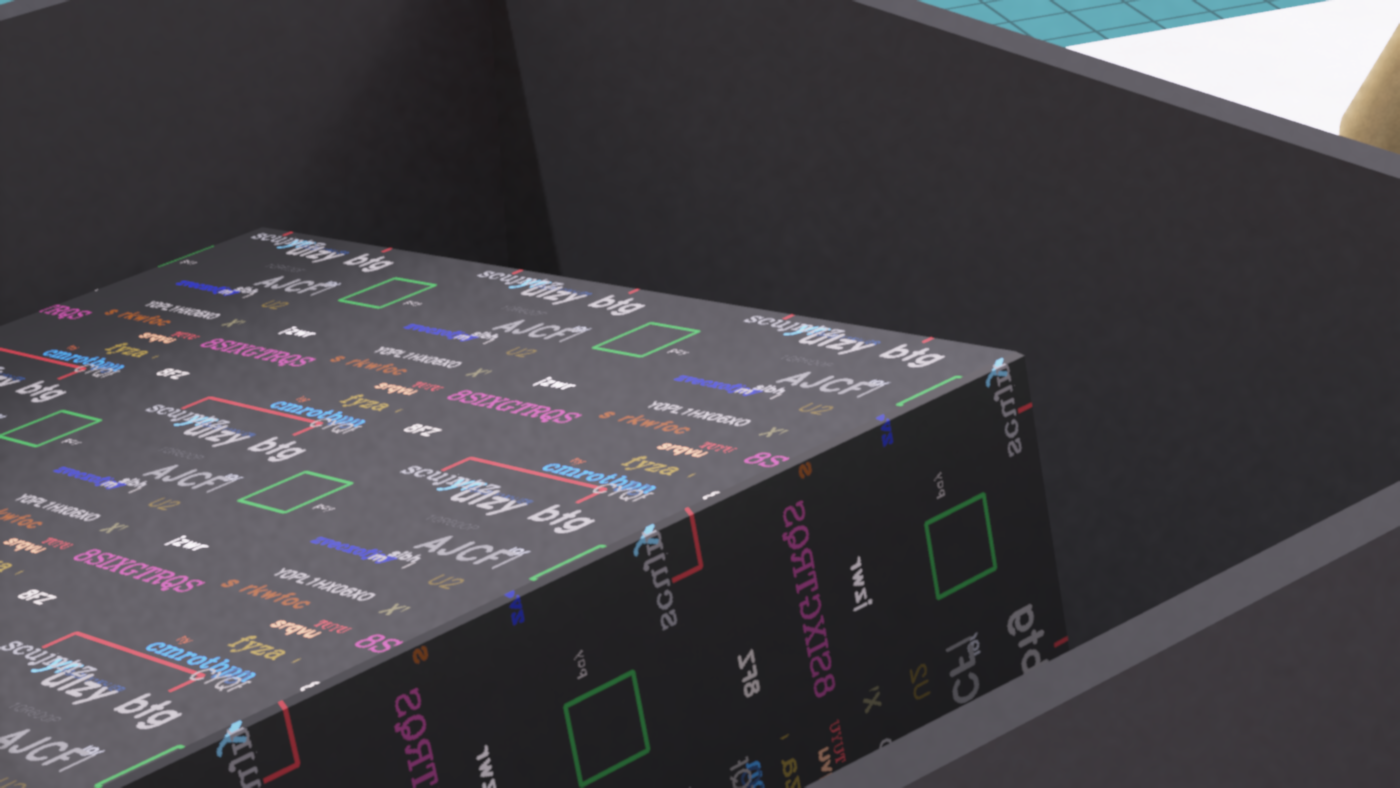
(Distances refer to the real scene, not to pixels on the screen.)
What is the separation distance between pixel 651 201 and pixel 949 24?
9.5 cm

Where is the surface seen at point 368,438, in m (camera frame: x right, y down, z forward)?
(-0.048, 0.006, 0.520)

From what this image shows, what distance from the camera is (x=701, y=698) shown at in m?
0.47

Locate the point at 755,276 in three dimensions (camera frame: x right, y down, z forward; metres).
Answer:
(0.010, -0.022, 0.667)

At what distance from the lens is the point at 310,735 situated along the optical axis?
43.3 centimetres

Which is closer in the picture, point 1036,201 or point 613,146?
point 1036,201

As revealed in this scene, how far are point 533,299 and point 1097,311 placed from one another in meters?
0.10

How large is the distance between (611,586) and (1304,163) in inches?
5.95

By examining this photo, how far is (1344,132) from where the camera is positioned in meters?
0.62

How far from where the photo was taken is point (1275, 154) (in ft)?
1.83

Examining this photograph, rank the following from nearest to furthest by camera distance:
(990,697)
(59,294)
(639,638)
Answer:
(990,697) → (639,638) → (59,294)

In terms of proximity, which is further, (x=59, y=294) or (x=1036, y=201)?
(x=59, y=294)

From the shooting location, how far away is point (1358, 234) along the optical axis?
21.63 inches

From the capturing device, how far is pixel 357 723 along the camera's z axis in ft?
1.44

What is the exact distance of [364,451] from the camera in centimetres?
51.5

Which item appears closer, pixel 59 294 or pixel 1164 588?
pixel 1164 588

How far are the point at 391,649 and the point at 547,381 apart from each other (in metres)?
0.10

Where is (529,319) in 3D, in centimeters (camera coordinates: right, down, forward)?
(-2.7, -1.2, 56.2)

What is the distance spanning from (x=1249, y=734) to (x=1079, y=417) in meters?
0.18

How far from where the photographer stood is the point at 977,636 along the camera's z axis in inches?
19.98

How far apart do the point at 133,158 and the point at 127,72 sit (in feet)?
0.05

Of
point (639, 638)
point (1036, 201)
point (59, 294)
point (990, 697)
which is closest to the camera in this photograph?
point (990, 697)

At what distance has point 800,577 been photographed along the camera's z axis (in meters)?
0.48
